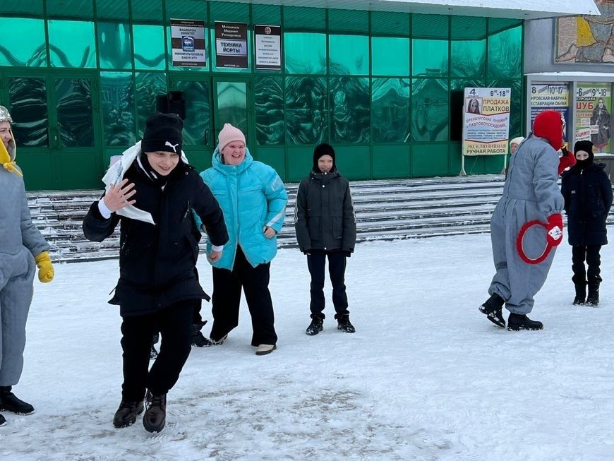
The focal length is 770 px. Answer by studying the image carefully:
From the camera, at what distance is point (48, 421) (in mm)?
4548

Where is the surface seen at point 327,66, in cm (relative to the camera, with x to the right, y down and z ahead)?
(49, -390, 1876)

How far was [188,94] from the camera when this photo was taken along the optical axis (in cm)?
1756

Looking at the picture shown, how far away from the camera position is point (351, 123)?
19.1m

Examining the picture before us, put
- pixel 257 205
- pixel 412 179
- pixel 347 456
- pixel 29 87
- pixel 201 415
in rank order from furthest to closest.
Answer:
pixel 412 179 > pixel 29 87 > pixel 257 205 > pixel 201 415 > pixel 347 456

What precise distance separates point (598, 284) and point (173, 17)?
40.1ft

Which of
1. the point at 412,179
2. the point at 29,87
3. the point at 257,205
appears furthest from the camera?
the point at 412,179

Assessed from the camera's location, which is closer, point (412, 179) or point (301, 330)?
point (301, 330)

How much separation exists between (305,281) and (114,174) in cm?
557

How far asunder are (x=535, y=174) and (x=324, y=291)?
296cm

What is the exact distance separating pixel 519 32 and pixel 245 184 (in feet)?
53.9

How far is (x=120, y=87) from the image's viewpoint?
16963 millimetres

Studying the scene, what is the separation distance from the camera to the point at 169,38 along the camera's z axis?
17280 millimetres

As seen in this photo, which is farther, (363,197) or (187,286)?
(363,197)

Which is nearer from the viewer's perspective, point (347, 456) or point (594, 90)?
point (347, 456)

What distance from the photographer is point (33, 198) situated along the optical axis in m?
14.7

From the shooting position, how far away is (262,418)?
178 inches

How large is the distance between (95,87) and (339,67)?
19.0 feet

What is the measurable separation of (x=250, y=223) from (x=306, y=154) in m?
12.7

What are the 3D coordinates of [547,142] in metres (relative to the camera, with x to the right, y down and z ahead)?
(2.08, -0.76, 6.76)

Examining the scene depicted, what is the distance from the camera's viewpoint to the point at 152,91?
17244 millimetres

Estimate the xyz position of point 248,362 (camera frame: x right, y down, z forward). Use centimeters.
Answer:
(-46, 102, 591)

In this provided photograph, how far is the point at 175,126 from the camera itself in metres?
4.26
